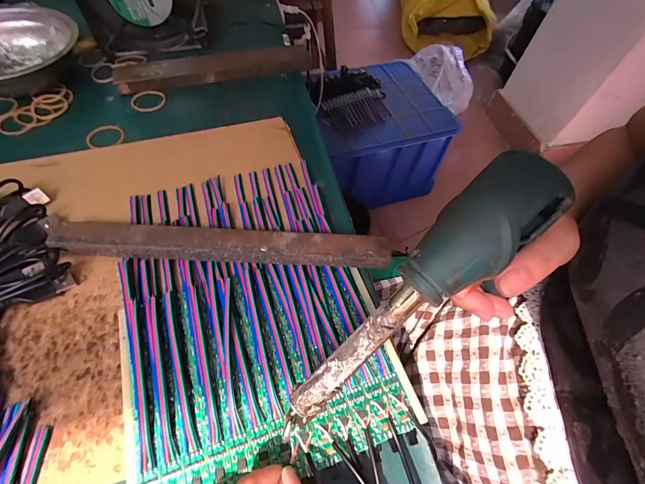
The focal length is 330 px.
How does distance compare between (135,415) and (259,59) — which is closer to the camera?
(135,415)

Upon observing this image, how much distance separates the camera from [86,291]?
0.226 m

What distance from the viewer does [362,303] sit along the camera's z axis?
0.232 m

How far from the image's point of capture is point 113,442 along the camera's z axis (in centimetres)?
18.1

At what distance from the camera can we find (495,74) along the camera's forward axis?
1.660m

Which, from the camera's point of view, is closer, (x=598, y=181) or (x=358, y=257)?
(x=358, y=257)

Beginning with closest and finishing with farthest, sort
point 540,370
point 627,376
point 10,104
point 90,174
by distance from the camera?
point 627,376 → point 540,370 → point 90,174 → point 10,104

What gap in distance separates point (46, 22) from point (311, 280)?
40.3 cm

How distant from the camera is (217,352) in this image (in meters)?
0.209

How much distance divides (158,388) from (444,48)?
1.511 metres

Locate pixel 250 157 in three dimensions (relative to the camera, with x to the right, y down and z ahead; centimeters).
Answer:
(-6.7, -7.7, 30.0)

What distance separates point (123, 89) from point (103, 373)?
0.282 m

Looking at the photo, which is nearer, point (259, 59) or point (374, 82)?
point (259, 59)

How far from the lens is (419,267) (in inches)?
6.20

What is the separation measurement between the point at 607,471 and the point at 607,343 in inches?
3.61

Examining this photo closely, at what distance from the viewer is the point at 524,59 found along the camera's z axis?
4.317ft

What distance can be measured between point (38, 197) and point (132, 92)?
0.150 metres

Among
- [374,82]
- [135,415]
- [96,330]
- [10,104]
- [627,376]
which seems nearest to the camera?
[627,376]

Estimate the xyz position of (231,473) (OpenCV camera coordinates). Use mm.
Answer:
(-49, 125, 176)

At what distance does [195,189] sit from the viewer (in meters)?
0.278

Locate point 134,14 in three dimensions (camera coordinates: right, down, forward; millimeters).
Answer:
(-197, -238, 343)

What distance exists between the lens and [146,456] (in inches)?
7.00

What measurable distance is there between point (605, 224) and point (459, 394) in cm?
17.6
